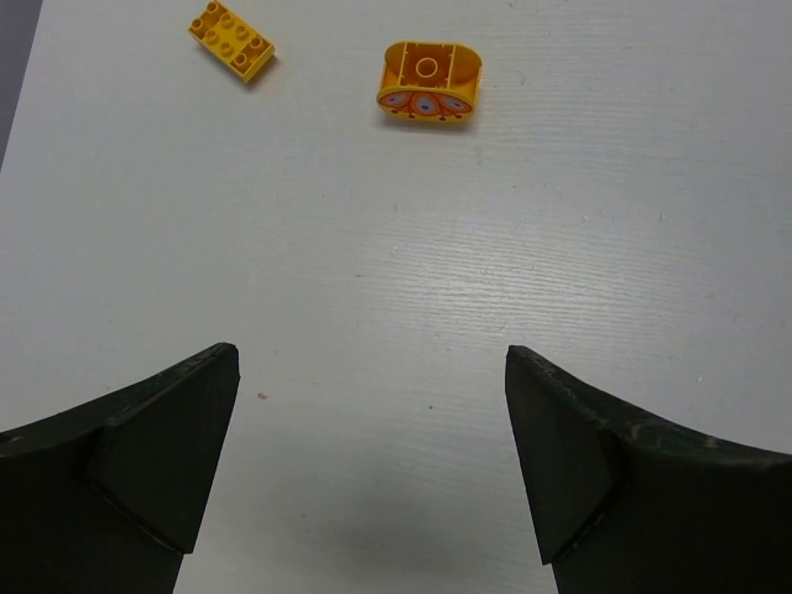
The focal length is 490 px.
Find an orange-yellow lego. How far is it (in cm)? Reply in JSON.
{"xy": [218, 30], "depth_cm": 35.0}
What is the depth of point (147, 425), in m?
0.10
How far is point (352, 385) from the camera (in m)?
0.31
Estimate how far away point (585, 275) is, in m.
0.30
